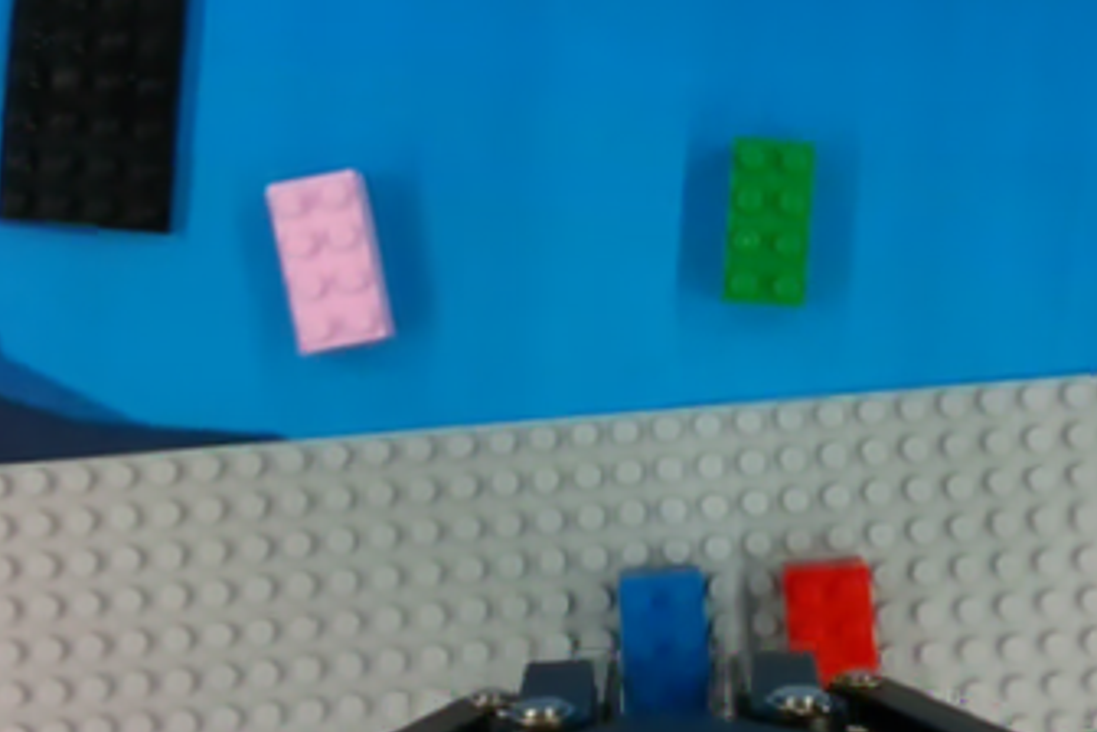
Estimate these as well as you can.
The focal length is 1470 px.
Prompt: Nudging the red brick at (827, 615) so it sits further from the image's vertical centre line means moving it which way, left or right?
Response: right

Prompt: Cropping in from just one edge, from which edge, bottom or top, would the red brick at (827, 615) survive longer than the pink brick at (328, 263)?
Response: top

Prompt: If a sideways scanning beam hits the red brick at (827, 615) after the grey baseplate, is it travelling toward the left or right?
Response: right

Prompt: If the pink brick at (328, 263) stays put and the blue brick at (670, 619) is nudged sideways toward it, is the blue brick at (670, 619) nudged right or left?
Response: left

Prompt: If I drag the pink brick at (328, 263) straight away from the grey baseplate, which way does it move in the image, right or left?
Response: right

